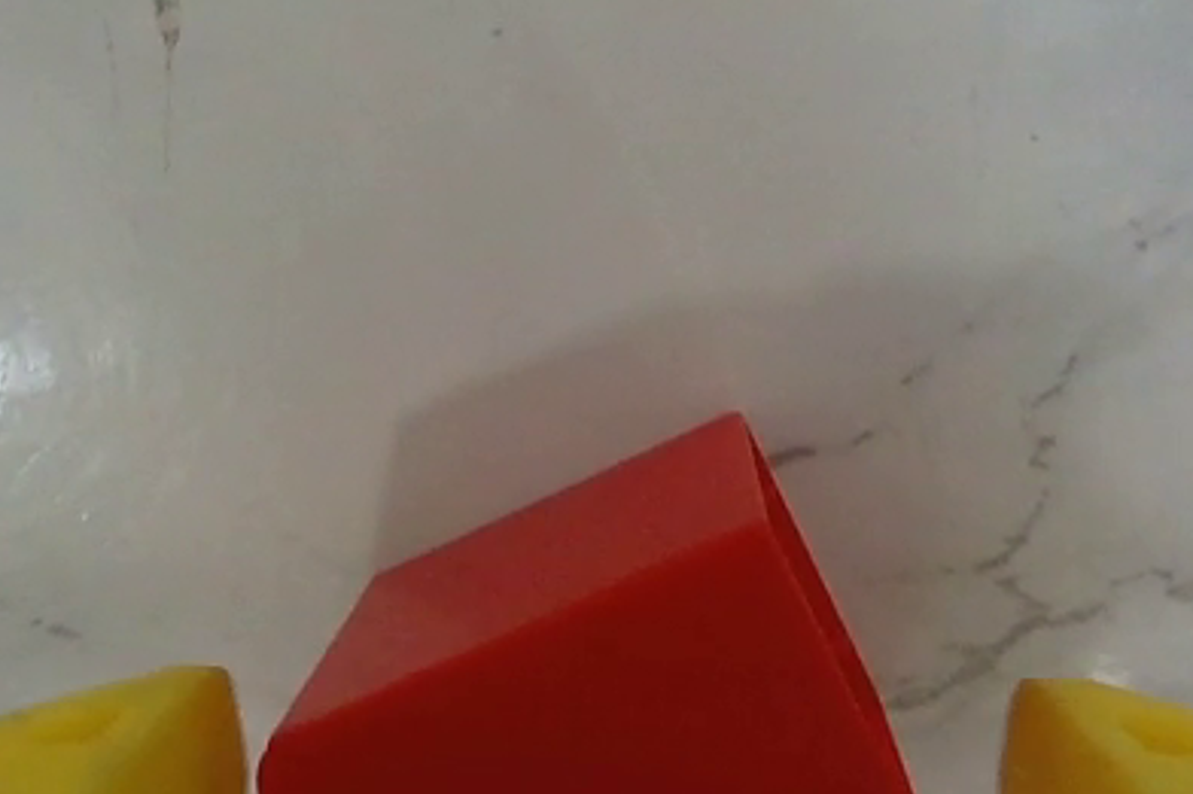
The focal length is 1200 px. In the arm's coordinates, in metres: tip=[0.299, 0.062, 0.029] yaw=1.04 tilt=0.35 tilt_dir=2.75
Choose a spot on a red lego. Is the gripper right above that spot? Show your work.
Red lego: pixel (588, 759)
Where the gripper would land: (625, 736)
Offset right in the picture ≈ -0.002 m
Offset up in the picture ≈ 0.003 m
Picture right, in the arm's axes = (cos(yaw), sin(yaw)) = (cos(1.04), sin(1.04)) = (0.506, 0.862)
Picture up, in the arm's axes = (-sin(yaw), cos(yaw)) = (-0.862, 0.506)
Move = offset right · picture right + offset up · picture up = -0.002 · (0.506, 0.862) + 0.003 · (-0.862, 0.506) = (-0.004, 0.000) m
Goal = tip + move = (0.299, 0.062) + (-0.004, 0.000) = (0.295, 0.062) m
Length of the move = √((-0.004)² + 0.000²) = 0.004 m
Lined up (within 0.02 m)? 0.004 < 0.02, so yes
